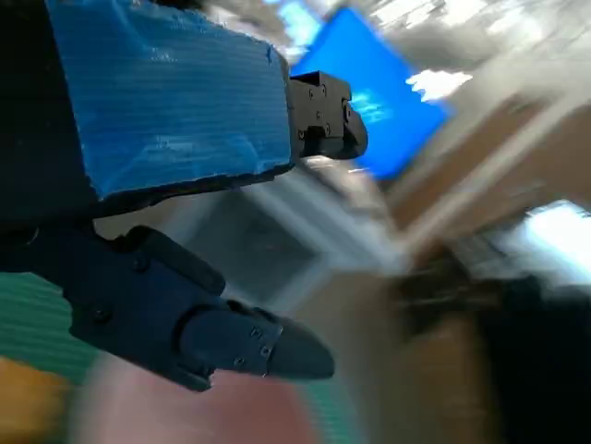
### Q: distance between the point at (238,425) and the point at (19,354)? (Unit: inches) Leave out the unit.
7.9

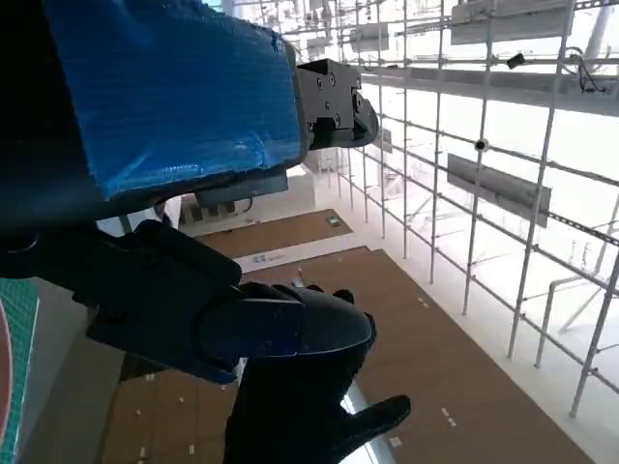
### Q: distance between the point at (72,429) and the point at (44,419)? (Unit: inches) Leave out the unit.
9.1

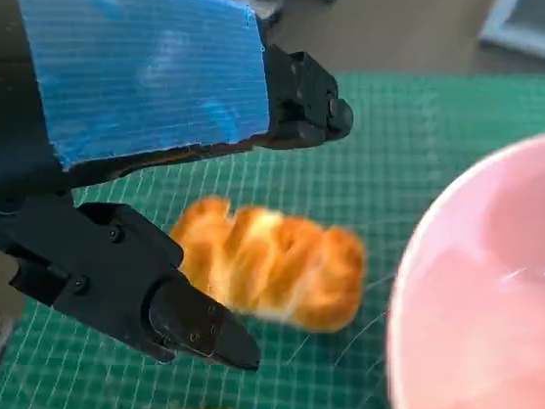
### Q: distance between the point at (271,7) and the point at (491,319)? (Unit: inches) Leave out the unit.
60.9

